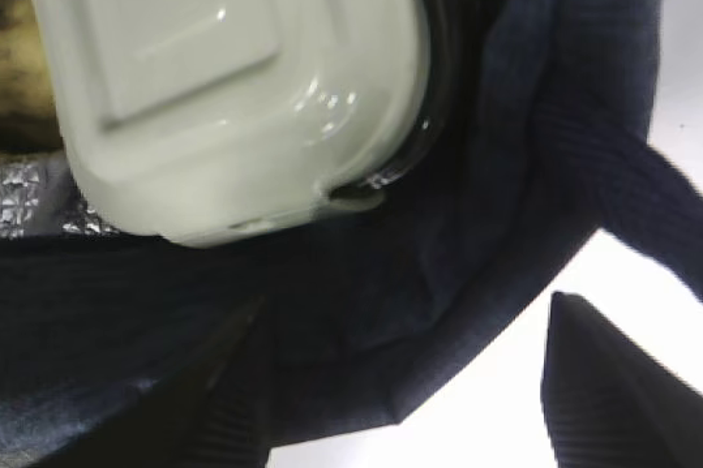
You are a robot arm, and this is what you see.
How far in front of the end effector tip, along its axis, is the pear at pixel (13, 35)?
A: 29.5 inches B: 13.5 inches C: 2.8 inches D: 6.2 inches
-> C
What side-to-side motion aligns the claw with the pear at pixel (13, 35)?
A: left: 3.9 inches B: right: 3.9 inches
-> A
Homework: given the wrist camera view, must the robot's hand move up or down to point directly at the pear at pixel (13, 35)?
A: down B: up
-> B
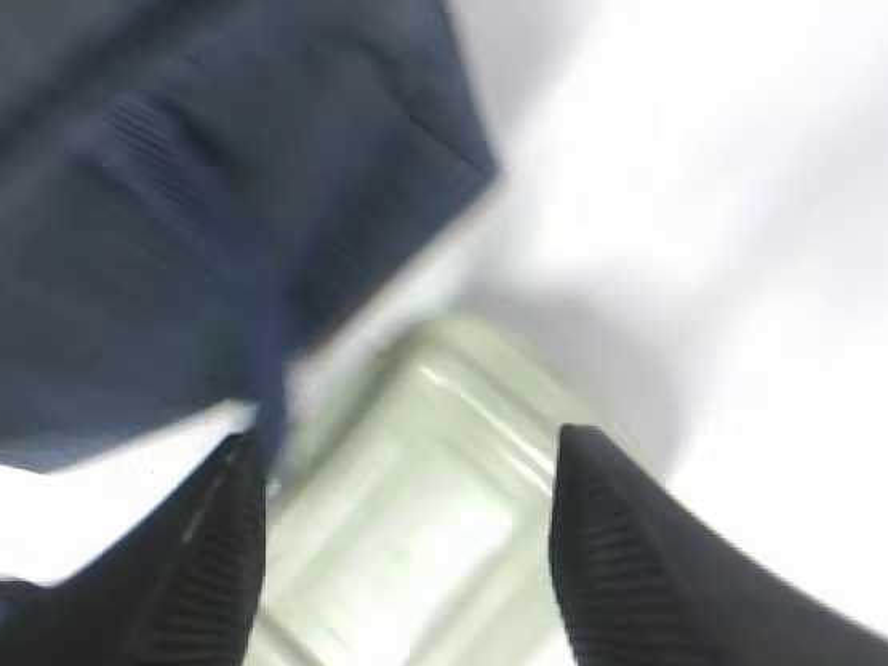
How far in front of the end effector tip, along its axis, is the lunch box at pixel (410, 553)?
A: 7.9 inches B: 3.8 inches
-> B
What side-to-side motion aligns the claw with the lunch box at pixel (410, 553), in inches?
-> Right: 0.1 inches.
Homework: given the wrist camera view, must the robot's hand move up or down to point directly at the lunch box at pixel (410, 553)?
A: up B: down
-> B
